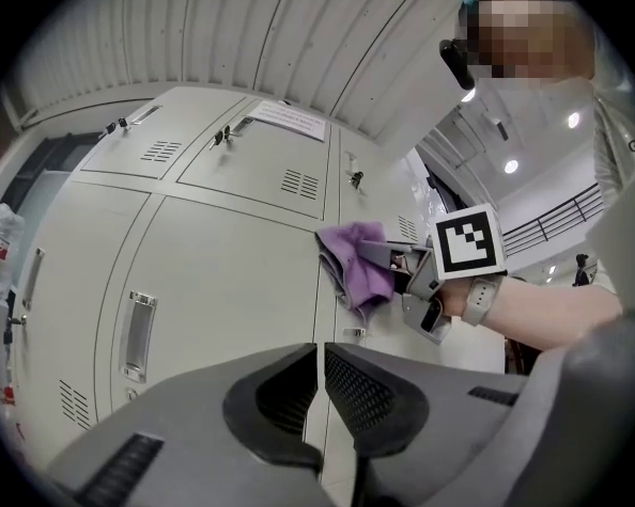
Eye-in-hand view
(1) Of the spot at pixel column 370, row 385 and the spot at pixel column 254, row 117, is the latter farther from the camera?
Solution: Yes.
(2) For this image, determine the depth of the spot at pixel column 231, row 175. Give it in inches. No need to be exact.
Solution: Roughly 10 inches from the viewpoint.
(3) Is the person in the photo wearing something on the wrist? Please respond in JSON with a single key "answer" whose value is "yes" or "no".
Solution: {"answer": "yes"}
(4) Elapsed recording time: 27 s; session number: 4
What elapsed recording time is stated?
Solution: 27 seconds
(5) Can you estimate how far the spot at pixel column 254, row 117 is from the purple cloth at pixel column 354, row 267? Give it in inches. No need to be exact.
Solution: They're about 18 inches apart.
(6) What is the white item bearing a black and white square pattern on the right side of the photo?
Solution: It is a fiducial marker attached to a hand-held gripper.
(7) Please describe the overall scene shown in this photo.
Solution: The photo shows a bank of pale metal cabinets with vents, recessed handles and keys in some of the locks, seen through a wide-angle lens. A person on the right, whose face is blurred, is using a hand-held gripper to hold a cloth against the cabinets. The dark jaws of another gripper appear in the foreground, and ceiling lights and a railing are visible in the background.
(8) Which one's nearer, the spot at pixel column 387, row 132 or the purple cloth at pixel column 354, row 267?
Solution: The closer one is the purple cloth at pixel column 354, row 267.
